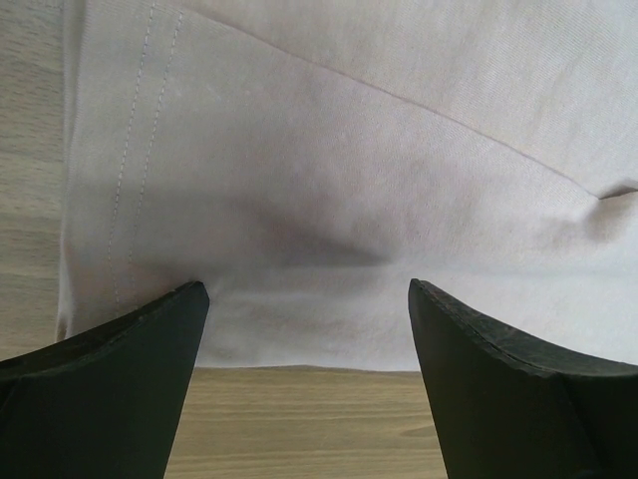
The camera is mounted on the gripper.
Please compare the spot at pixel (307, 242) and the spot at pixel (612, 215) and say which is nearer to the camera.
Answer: The spot at pixel (307, 242).
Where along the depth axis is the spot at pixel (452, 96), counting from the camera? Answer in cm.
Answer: 14.3 cm.
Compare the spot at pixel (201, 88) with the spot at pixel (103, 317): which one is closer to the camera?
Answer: The spot at pixel (201, 88).
